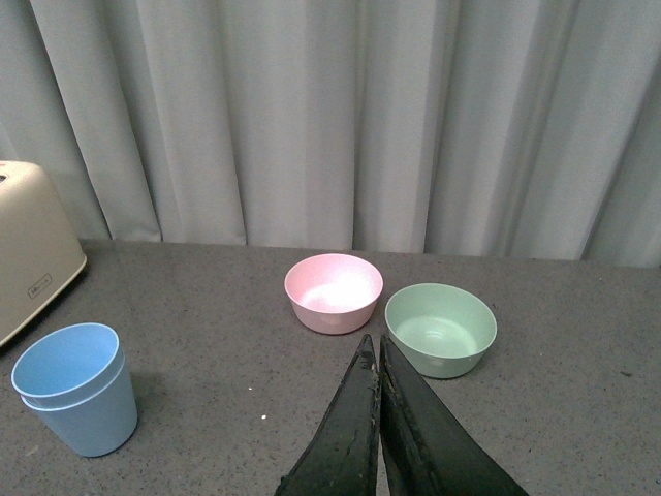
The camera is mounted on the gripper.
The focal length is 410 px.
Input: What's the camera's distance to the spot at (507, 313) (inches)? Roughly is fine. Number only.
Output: 21
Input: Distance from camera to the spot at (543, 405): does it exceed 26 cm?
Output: yes
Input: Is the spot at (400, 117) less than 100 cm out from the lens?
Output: yes
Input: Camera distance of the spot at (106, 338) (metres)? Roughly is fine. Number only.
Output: 0.36
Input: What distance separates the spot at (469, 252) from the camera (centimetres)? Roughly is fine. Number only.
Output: 66
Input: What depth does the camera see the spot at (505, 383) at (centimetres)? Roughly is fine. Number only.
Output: 43
